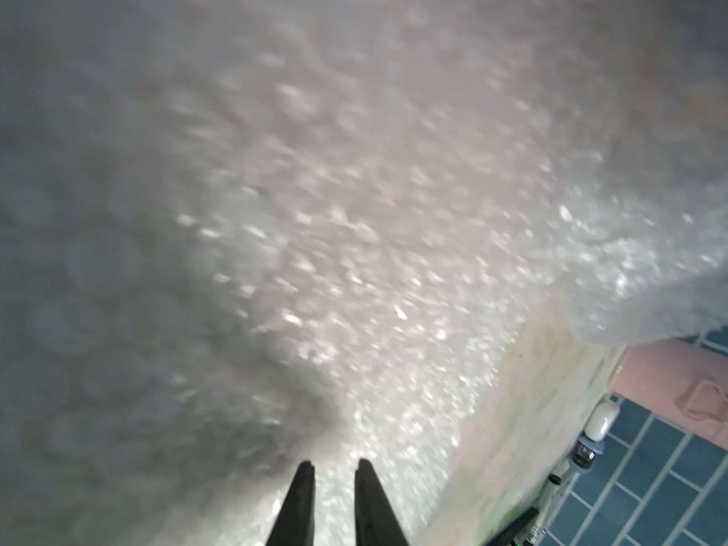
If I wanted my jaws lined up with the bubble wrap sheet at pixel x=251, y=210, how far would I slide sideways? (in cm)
left by 1.7 cm

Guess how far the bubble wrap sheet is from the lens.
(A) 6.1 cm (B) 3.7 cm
A

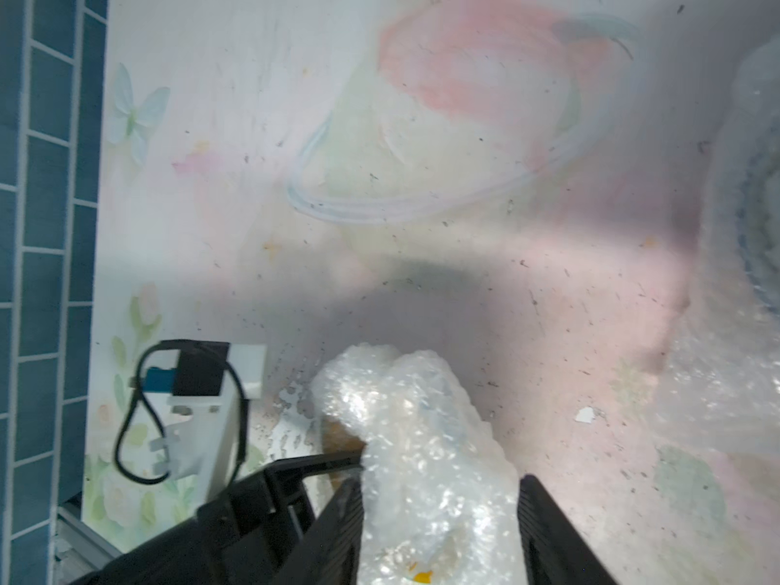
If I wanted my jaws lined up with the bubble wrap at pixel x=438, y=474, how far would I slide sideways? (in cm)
right by 0.4 cm

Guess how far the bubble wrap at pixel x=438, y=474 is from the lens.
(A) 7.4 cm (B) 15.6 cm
B

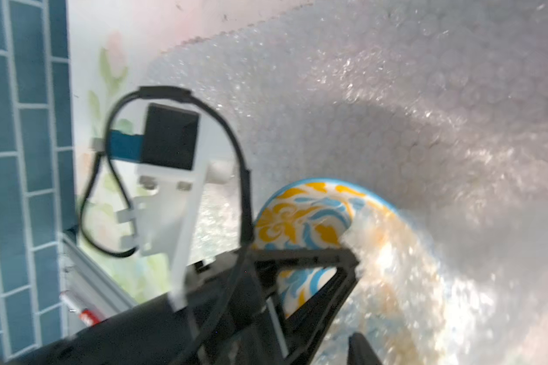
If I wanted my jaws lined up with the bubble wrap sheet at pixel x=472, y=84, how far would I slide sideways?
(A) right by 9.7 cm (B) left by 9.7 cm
A

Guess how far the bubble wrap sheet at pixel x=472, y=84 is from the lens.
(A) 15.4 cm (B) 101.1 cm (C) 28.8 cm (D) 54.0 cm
A

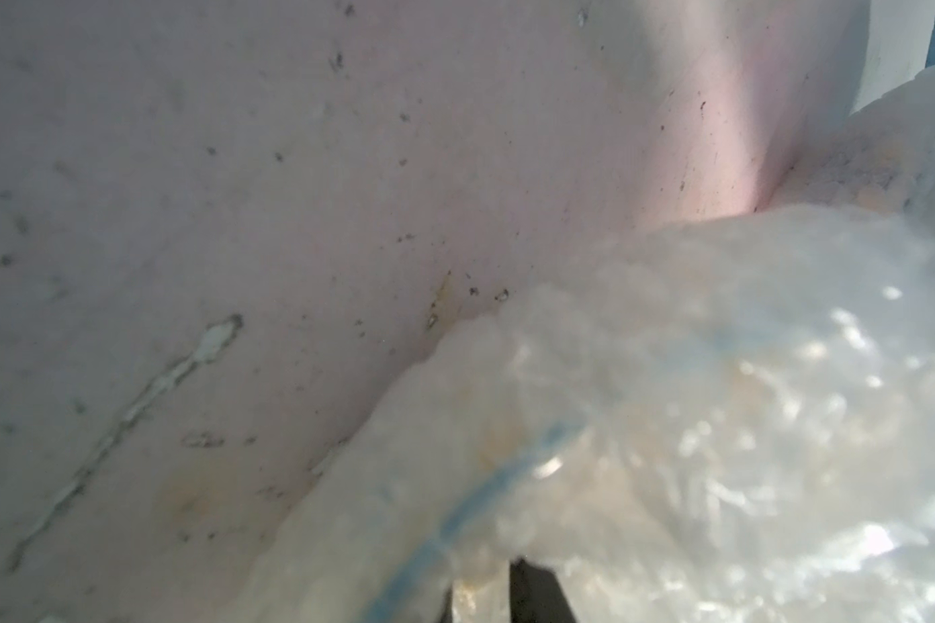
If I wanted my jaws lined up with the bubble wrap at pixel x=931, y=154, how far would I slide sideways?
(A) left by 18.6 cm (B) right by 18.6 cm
B

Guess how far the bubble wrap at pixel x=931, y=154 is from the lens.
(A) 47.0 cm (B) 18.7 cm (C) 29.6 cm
B

